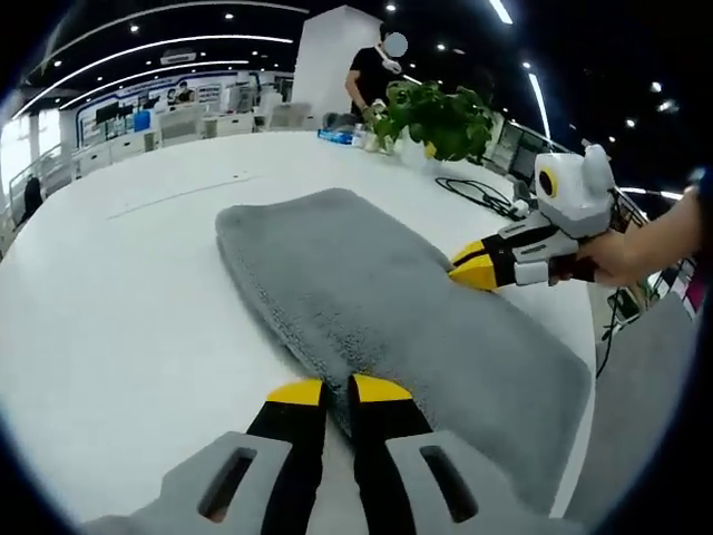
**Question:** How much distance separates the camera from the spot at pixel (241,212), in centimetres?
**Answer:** 20 centimetres

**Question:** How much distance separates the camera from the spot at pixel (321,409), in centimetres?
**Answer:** 8 centimetres

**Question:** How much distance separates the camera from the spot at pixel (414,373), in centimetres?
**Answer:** 12 centimetres

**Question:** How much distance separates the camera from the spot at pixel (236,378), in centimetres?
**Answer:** 11 centimetres

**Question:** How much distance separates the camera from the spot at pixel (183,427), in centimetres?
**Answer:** 8 centimetres

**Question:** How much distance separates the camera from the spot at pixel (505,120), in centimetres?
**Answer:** 429 centimetres

